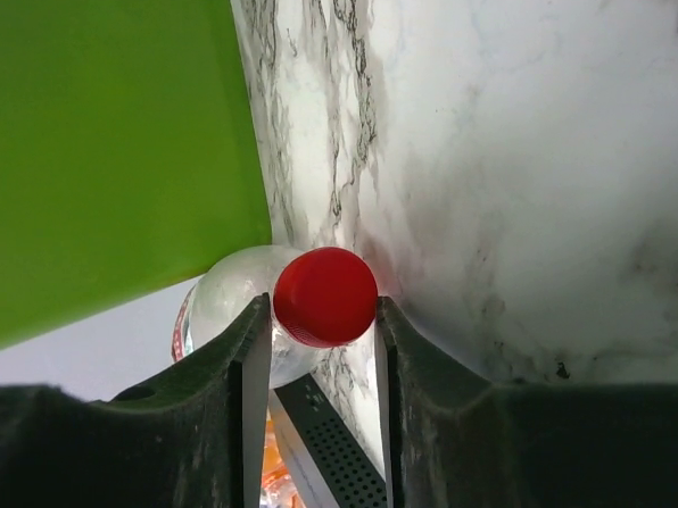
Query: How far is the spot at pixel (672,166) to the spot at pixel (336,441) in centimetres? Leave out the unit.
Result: 22.0
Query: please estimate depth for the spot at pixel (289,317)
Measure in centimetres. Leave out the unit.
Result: 13.7
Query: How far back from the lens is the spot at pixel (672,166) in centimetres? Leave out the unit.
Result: 6.0
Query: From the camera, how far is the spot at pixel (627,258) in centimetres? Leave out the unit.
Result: 7.1
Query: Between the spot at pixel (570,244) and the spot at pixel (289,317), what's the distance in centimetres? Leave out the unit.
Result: 8.4
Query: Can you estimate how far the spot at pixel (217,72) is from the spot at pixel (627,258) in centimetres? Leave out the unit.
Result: 20.2
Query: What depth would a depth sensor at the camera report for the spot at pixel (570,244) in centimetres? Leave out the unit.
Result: 8.0
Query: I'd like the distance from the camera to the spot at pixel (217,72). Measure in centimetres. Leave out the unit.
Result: 21.7
